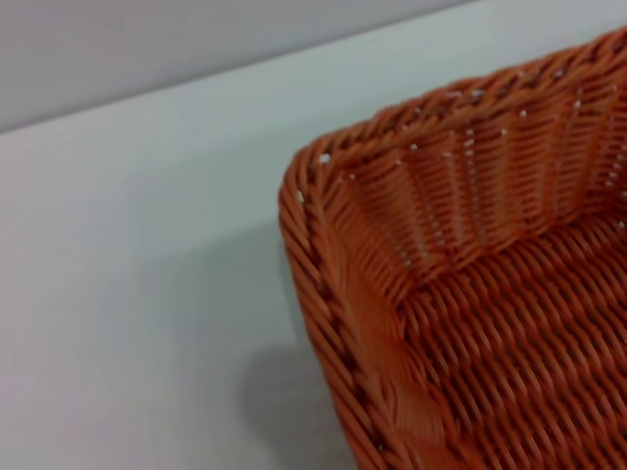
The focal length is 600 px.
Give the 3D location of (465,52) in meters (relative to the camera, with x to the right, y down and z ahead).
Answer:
(0.124, -0.145, 0.468)

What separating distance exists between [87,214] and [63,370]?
10.9 cm

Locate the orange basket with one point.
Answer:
(470, 295)

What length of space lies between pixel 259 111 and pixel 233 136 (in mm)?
30

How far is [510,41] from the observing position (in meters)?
0.471

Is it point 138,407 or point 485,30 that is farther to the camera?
point 485,30

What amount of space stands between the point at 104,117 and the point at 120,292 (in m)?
0.148

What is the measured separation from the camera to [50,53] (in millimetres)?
398

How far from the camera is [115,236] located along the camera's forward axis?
404 millimetres

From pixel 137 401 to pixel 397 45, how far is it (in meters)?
0.329

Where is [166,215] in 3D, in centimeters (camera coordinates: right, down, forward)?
(-9.7, -1.5, 41.0)

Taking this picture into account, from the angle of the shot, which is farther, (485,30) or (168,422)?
(485,30)

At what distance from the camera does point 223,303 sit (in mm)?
377

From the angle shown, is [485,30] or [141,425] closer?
[141,425]

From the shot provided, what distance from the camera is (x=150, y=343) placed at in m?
0.368

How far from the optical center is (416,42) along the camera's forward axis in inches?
18.87

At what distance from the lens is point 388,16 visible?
0.487 meters

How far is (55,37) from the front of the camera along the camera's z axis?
38.9 centimetres
